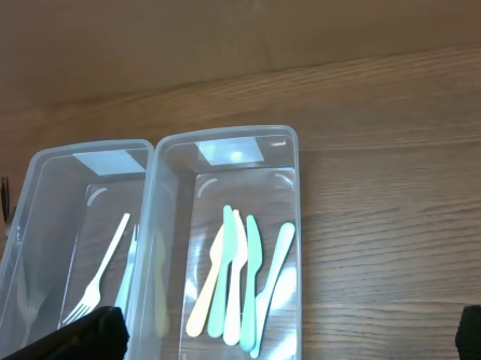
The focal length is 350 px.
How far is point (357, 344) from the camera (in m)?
0.419
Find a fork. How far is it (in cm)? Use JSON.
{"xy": [90, 301], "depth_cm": 49.4}
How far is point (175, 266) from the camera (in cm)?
49.3
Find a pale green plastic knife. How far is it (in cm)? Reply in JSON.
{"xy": [217, 316], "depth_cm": 45.1}
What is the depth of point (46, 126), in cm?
63.5
